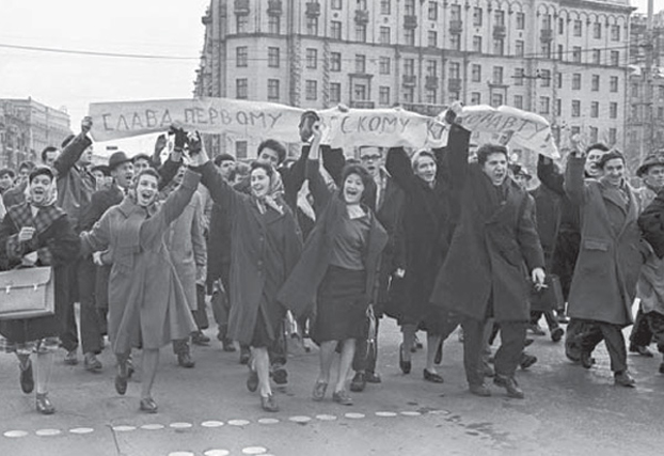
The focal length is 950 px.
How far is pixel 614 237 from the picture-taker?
8.09 m

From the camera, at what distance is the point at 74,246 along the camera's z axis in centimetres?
707

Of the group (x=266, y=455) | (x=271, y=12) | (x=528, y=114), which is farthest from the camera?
(x=271, y=12)

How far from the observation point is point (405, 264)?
8.36 m

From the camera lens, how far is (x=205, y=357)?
30.6ft

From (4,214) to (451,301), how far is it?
361cm

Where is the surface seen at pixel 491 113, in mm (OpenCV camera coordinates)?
(1492, -1068, 8859)

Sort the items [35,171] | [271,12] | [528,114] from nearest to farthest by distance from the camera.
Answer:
[35,171], [528,114], [271,12]

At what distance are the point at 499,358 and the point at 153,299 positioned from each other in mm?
2756

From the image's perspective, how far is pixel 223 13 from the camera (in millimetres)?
74312

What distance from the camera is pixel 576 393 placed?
779 cm

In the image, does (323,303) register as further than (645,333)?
No

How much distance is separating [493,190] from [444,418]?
1900 mm

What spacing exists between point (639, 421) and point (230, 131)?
4.25 metres

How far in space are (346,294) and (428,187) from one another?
1.58 metres

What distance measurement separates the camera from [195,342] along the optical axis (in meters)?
10.2

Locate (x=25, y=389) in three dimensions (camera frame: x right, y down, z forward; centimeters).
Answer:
(-240, 126, 742)

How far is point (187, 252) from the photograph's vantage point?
9.08 meters

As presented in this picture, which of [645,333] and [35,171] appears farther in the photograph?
[645,333]

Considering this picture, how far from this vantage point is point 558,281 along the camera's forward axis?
10.0 meters

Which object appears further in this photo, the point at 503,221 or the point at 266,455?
the point at 503,221

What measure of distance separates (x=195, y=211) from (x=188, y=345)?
1.38 metres

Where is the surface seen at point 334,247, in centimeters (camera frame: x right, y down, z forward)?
(2, 15, 727)
